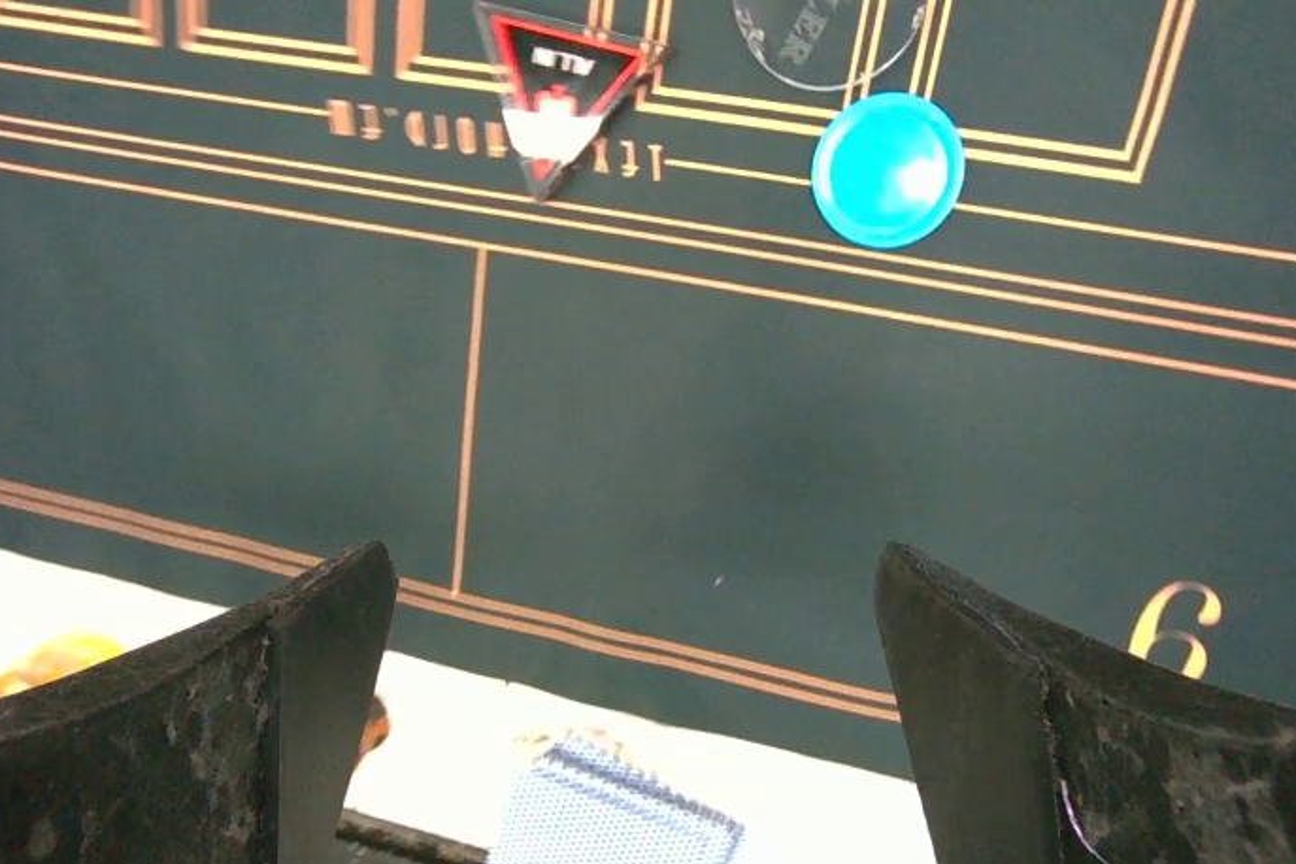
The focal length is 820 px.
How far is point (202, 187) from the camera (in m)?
0.33
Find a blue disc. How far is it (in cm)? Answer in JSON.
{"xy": [891, 151], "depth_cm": 27.3}
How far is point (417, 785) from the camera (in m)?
0.40
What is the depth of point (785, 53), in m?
0.28
